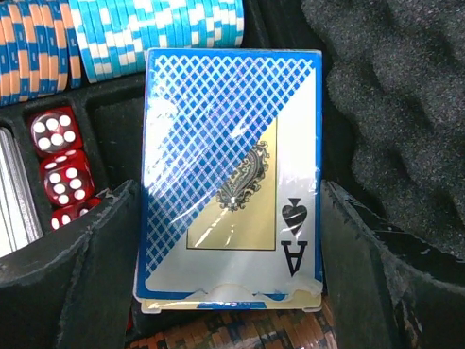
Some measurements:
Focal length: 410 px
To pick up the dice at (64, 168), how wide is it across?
I'd say 1.8 cm.
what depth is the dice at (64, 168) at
The camera is 16.3 cm from the dice at (64, 168).
